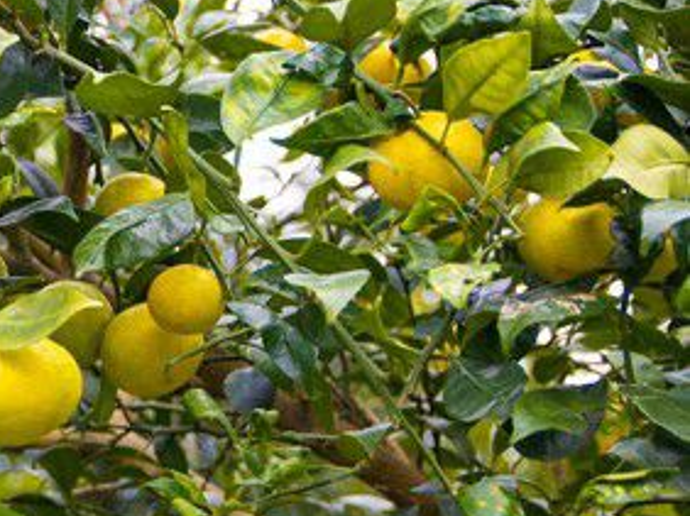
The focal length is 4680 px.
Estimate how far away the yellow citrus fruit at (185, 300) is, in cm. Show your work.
Opposite edges: (145, 300), (225, 300)
Actual span ~ 4.8 cm
Span in pixels = 225 - 145 = 80 px
Distance from the camera = focal length * actual span / span in pixels = 4680 * 4.8 / 80 = 280.8 cm
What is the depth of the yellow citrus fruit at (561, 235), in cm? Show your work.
Opposite edges: (519, 243), (616, 243)
Actual span ~ 5.9 cm
Span in pixels = 616 - 519 = 97 px
Distance from the camera = focal length * actual span / span in pixels = 4680 * 5.9 / 97 = 284.7 cm
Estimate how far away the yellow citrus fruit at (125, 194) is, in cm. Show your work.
Opposite edges: (93, 207), (164, 183)
Actual span ~ 4.7 cm
Span in pixels = sqrt((164 - 93)**2 + (207 - 183)**2) = 75 px
Distance from the camera = focal length * actual span / span in pixels = 4680 * 4.7 / 75 = 293.3 cm
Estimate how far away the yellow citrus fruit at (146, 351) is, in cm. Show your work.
Opposite edges: (105, 330), (191, 381)
Actual span ~ 6.2 cm
Span in pixels = sqrt((191 - 105)**2 + (381 - 330)**2) = 100 px
Distance from the camera = focal length * actual span / span in pixels = 4680 * 6.2 / 100 = 290.2 cm
